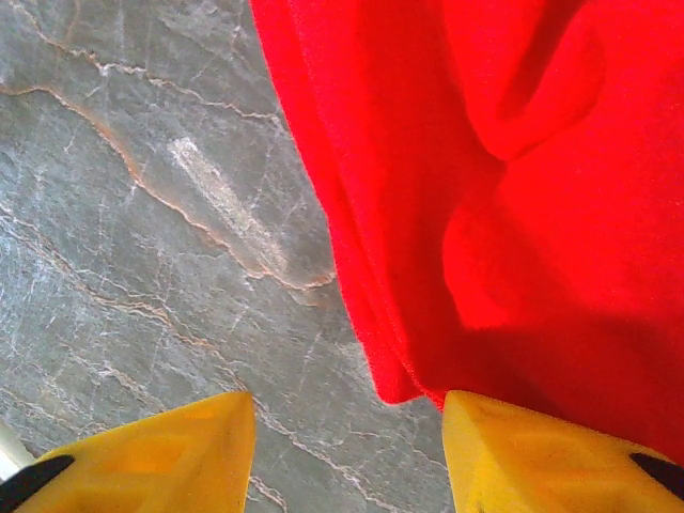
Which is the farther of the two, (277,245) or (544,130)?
(277,245)

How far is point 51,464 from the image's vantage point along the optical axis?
0.203 ft

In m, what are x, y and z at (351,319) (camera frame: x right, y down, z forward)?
(0.001, 0.018, 0.116)

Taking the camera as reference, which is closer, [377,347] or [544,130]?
[544,130]

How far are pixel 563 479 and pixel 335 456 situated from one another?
0.085 meters

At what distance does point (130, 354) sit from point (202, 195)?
0.059 meters

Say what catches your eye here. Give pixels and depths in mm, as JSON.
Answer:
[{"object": "red t-shirt", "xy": [501, 214], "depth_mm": 99}]

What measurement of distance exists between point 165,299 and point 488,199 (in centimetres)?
9.6

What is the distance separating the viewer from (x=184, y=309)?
0.126 meters

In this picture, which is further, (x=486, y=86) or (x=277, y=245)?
(x=277, y=245)

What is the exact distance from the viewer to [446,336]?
10.5 centimetres

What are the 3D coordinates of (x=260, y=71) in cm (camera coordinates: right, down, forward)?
(-2.2, -4.6, 10.5)

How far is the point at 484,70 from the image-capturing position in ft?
0.299

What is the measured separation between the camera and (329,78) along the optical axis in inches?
3.72

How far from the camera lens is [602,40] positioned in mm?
87

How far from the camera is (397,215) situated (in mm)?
99

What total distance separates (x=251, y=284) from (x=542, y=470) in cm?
8.4

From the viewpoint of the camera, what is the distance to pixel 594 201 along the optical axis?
0.093 m
